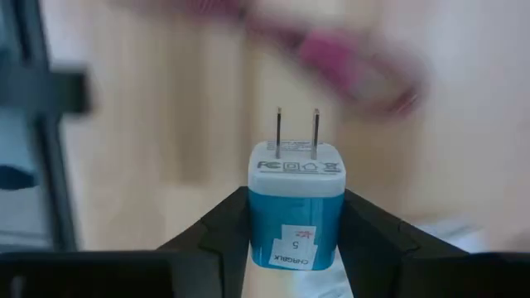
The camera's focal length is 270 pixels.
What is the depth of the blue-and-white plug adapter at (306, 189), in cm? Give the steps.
Real size ~ 3.0 cm
Edge pixels: (248, 189), (344, 189)
Size in pixels = 344 - 248 = 96 px
Depth = focal length * real size / size in pixels = 270 * 3.0 / 96 = 8.4 cm
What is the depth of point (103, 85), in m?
0.133
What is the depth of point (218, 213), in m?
0.079
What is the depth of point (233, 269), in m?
0.072
